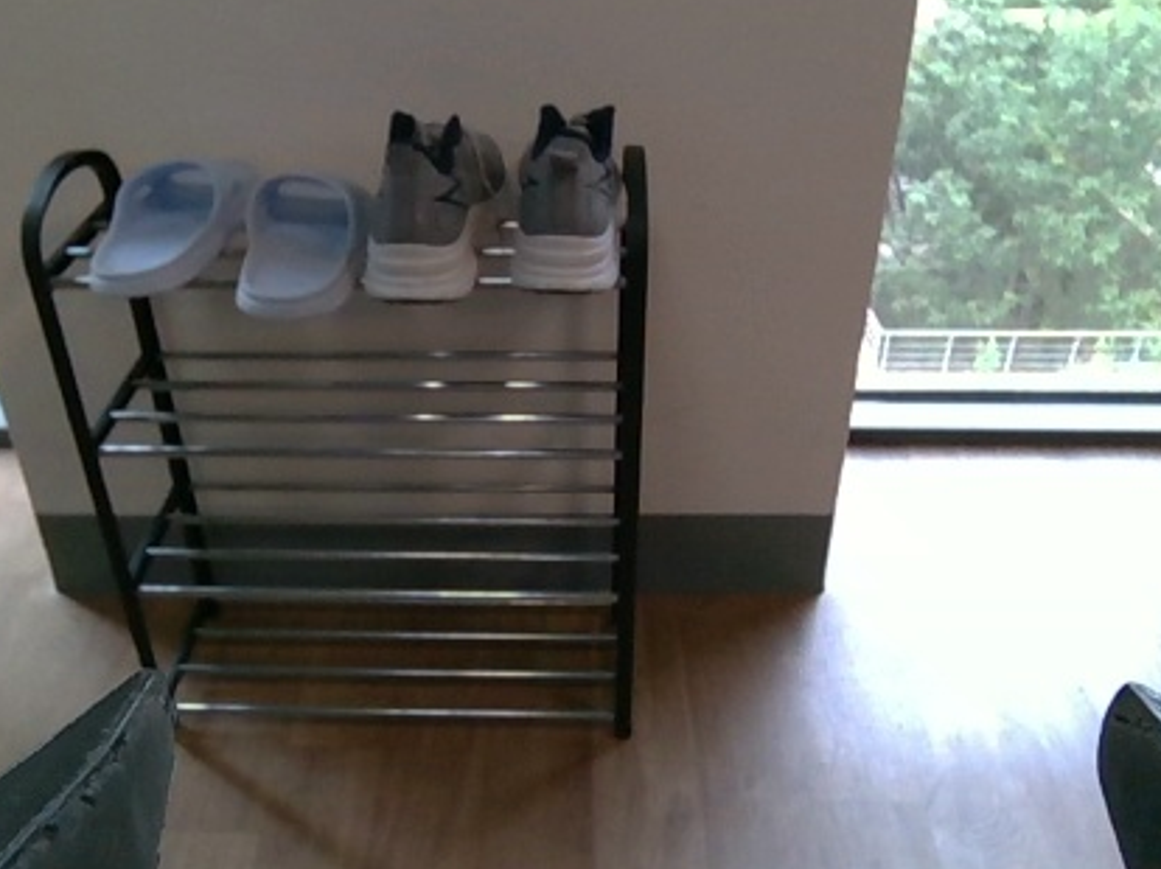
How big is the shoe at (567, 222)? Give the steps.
Real size ≈ 13.0 cm
Opposite edges: (564, 288), (573, 117)
Size in pixels = √((573 − 564)² + (288 − 117)²) = 171 px
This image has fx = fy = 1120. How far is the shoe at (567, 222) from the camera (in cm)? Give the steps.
Distance = focal length × real size ÷ size in pixels = 1120 × 13.0 ÷ 171 = 85.1 cm
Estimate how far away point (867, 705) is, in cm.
114.8
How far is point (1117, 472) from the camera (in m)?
1.51
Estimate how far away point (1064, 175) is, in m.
1.50
